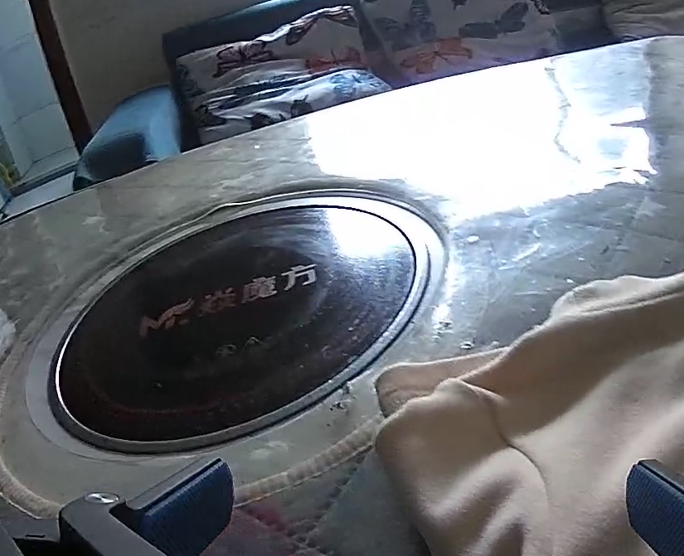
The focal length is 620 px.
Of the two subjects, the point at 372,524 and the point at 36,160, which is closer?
the point at 372,524

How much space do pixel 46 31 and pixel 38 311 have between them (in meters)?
1.91

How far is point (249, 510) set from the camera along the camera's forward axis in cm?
21.4

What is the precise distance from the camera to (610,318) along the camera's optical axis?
0.700ft

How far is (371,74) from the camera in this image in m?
1.83

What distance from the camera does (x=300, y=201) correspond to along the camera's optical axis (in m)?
0.45

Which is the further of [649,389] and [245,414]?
[245,414]

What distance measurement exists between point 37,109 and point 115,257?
13.085ft

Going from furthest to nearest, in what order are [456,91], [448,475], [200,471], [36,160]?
1. [36,160]
2. [456,91]
3. [448,475]
4. [200,471]

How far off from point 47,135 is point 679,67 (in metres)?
4.14

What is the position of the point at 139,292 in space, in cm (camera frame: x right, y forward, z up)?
(-13.6, 39.9, -0.8)

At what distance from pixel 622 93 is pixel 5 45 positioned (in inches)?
166.40

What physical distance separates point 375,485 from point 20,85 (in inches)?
171.82

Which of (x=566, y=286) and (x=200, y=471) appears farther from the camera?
(x=566, y=286)

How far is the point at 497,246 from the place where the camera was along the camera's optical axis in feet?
1.07

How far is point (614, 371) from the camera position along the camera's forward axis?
201 mm

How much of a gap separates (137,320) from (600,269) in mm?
268

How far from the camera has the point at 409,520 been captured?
0.633 ft

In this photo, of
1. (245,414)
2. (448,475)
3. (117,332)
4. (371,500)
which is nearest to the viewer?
(448,475)

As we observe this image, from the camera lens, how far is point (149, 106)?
1.66m

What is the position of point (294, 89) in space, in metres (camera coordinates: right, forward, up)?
(-0.149, 1.771, 0.555)

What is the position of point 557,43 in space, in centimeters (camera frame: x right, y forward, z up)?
(70.7, 190.4, 81.1)

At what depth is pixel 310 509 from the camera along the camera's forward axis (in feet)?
0.68
